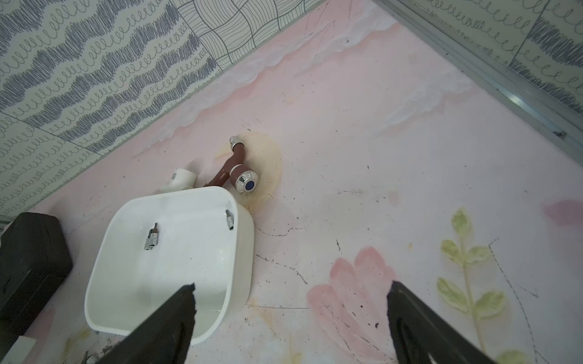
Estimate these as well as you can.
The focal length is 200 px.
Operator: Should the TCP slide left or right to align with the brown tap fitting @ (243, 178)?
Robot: left
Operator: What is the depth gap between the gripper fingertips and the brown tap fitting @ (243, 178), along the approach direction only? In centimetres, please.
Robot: 20.5 centimetres
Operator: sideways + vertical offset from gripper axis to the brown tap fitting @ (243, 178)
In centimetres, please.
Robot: 6.8 centimetres left and 4.8 centimetres down
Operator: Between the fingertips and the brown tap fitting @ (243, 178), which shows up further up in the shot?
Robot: the brown tap fitting @ (243, 178)
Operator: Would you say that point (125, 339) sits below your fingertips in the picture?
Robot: yes
